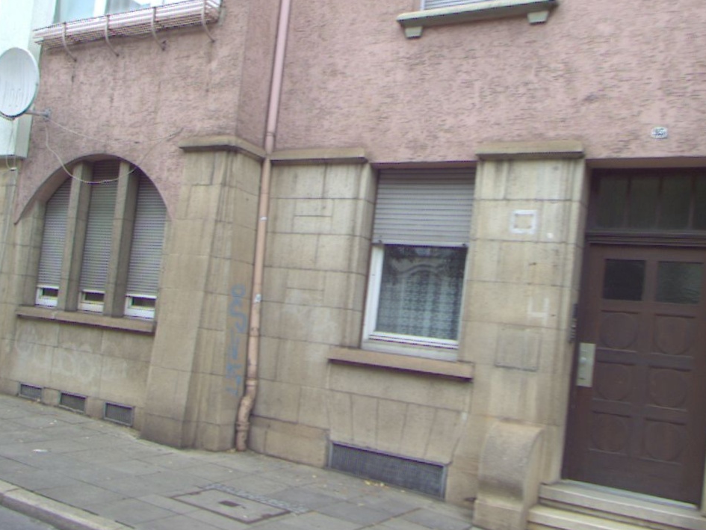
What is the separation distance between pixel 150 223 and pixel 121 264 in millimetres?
581

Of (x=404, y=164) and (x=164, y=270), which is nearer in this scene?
(x=404, y=164)

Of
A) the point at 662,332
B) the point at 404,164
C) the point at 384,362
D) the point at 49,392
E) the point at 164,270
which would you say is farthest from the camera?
the point at 49,392

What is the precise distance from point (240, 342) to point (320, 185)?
1845mm

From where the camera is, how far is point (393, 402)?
23.6ft

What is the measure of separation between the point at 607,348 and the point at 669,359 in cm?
53

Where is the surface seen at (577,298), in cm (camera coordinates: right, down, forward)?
(203, 30, 671)

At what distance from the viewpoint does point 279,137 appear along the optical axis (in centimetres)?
841

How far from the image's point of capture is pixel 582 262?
22.1 feet

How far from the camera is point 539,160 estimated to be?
686 cm

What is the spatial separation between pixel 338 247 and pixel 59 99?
4374 millimetres

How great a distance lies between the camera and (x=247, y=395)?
25.8 ft

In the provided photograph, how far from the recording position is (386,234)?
7.81 m

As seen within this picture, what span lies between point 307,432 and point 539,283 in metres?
2.80

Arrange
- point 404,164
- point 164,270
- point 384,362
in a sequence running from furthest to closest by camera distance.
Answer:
point 164,270
point 404,164
point 384,362

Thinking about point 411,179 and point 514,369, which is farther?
point 411,179

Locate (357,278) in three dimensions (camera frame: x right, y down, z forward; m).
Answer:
(0.05, 0.14, 7.70)

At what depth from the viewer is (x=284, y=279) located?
8.06 meters

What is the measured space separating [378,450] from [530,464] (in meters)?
1.67

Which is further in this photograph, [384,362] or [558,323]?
[384,362]

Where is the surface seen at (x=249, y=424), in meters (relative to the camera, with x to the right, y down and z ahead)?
(-1.12, 1.64, 7.77)

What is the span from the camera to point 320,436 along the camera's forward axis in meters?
7.53

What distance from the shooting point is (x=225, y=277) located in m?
7.81
